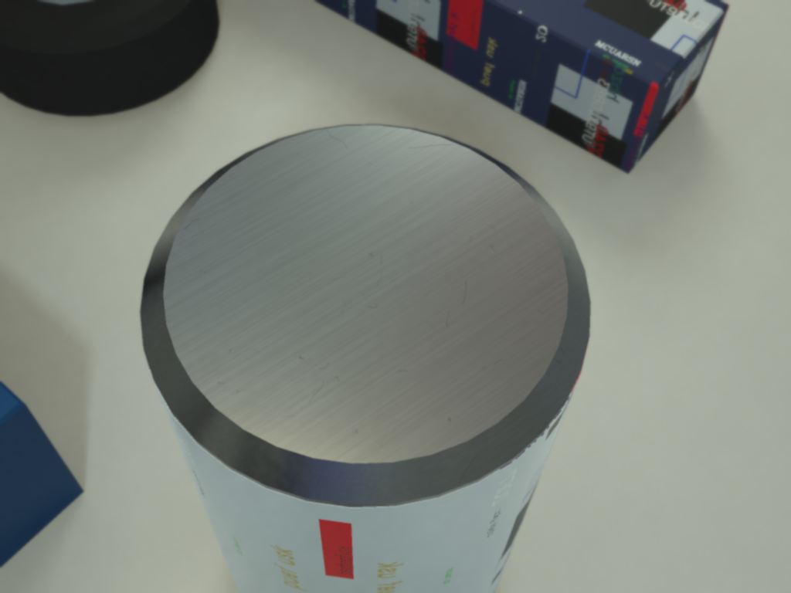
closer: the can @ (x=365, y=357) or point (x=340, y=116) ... the can @ (x=365, y=357)
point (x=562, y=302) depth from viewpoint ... 14 centimetres
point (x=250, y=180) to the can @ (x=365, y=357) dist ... 4 centimetres
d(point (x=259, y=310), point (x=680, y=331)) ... 18 centimetres
